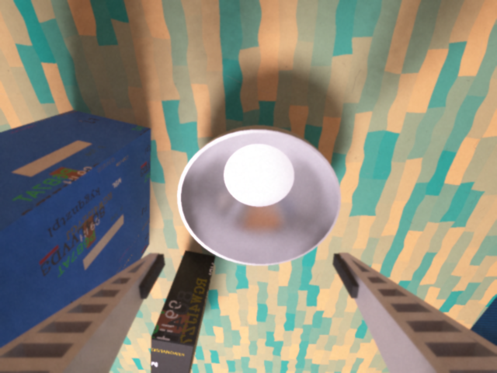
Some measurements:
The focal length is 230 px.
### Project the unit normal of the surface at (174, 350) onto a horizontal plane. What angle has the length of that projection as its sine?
roughly 0 degrees

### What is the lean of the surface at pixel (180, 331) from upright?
roughly 0 degrees

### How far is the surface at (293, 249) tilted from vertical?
roughly 7 degrees

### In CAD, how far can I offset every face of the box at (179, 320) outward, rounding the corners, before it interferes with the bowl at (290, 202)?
roughly 4 centimetres

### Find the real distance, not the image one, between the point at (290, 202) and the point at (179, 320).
roughly 11 centimetres

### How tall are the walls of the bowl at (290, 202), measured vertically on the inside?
roughly 4 centimetres

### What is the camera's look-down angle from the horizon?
roughly 60 degrees

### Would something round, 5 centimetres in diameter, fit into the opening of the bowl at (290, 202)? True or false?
true

